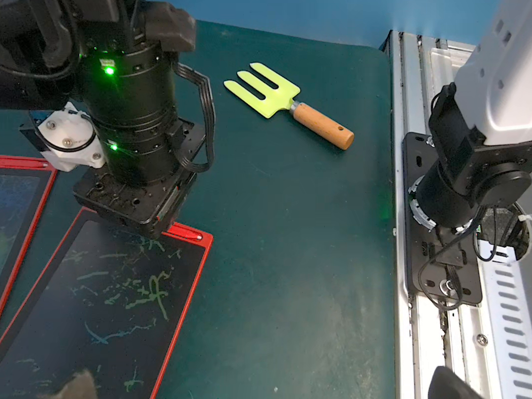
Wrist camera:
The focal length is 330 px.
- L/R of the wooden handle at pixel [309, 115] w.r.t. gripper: right
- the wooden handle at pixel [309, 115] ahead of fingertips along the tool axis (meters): 0.338
